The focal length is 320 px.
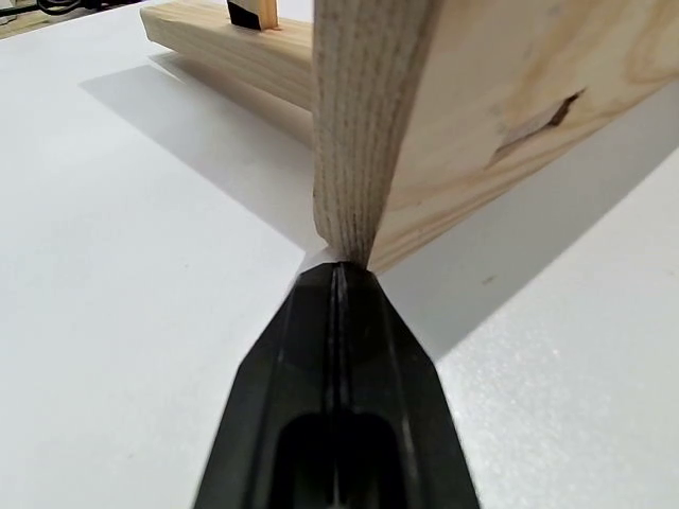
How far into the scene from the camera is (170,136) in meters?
0.163

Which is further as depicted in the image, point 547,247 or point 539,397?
point 547,247

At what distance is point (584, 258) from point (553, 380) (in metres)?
0.048

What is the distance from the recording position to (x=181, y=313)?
95 millimetres

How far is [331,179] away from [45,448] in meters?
0.091

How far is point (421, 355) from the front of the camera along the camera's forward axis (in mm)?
61

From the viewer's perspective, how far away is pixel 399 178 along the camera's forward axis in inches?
2.69

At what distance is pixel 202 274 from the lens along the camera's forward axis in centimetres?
10.4

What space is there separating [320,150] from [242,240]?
0.176 ft

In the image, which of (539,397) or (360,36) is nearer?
(360,36)

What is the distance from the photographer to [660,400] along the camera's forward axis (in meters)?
0.078

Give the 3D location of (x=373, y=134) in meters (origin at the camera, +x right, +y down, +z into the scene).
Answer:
(0.007, -0.027, 0.065)

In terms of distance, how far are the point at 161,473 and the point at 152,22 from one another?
0.785 feet

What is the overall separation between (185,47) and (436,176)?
177 mm

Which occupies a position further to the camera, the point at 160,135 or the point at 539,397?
the point at 160,135

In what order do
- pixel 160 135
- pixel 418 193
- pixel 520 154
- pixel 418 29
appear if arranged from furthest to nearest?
pixel 160 135 > pixel 520 154 > pixel 418 193 > pixel 418 29

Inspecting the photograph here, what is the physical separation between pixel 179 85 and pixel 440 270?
204 millimetres

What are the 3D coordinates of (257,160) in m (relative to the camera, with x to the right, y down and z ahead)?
(-0.037, -0.048, 0.146)

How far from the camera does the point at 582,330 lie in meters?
0.090

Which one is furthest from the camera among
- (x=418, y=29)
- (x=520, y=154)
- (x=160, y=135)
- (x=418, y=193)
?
(x=160, y=135)

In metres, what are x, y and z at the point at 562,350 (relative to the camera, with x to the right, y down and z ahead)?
(0.060, 0.023, 0.086)

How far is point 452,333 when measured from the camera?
3.50 inches

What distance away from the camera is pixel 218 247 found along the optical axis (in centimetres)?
11.1
